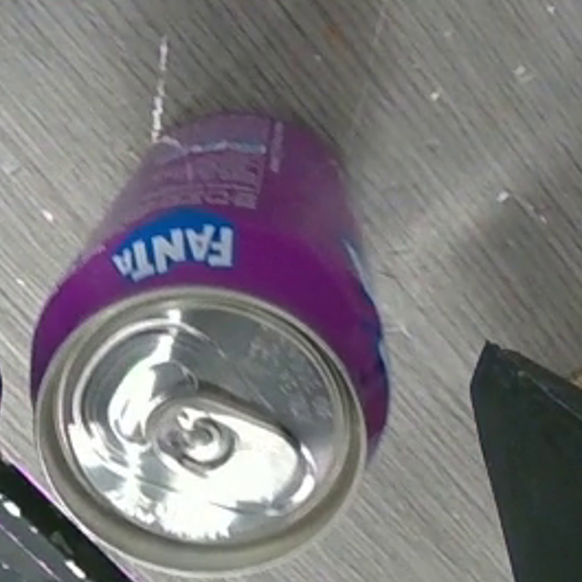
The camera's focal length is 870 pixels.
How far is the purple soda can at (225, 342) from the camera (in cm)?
14.5
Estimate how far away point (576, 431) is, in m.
0.104
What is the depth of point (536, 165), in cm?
23.6
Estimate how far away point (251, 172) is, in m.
0.169
